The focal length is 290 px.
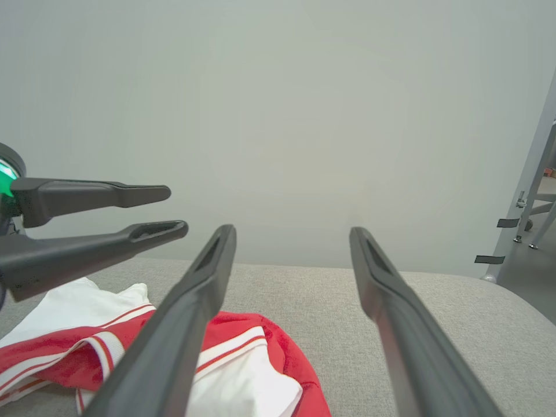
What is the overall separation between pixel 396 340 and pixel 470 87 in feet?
1.954

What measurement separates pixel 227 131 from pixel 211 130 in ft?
0.113

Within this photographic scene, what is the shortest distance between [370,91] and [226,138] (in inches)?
11.65

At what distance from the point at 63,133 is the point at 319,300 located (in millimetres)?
658

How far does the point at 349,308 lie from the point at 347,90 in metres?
0.388

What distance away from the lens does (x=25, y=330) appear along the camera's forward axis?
294 millimetres

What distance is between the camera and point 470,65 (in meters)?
0.486

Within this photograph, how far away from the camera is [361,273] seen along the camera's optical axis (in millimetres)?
90

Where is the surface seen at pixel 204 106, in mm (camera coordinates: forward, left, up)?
(568, 147, 204)

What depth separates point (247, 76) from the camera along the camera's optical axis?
1.760ft

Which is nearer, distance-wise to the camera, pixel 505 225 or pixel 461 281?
pixel 461 281

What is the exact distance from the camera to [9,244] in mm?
131

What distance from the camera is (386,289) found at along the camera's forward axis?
0.256 feet

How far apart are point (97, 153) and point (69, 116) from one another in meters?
0.094

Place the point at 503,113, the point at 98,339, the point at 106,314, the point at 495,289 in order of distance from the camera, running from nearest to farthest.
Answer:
the point at 98,339
the point at 106,314
the point at 495,289
the point at 503,113

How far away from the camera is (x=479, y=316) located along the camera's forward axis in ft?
1.148

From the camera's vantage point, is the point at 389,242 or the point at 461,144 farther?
the point at 389,242

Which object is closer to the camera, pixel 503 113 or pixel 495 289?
pixel 495 289

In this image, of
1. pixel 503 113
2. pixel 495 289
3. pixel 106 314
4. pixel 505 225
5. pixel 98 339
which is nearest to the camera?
pixel 98 339

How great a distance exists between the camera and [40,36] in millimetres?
550

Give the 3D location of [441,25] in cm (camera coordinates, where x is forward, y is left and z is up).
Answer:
(46.8, -27.8, 31.2)

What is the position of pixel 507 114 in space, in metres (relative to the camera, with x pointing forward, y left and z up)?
(0.511, -0.429, 0.175)

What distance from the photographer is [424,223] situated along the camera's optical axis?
0.614 m
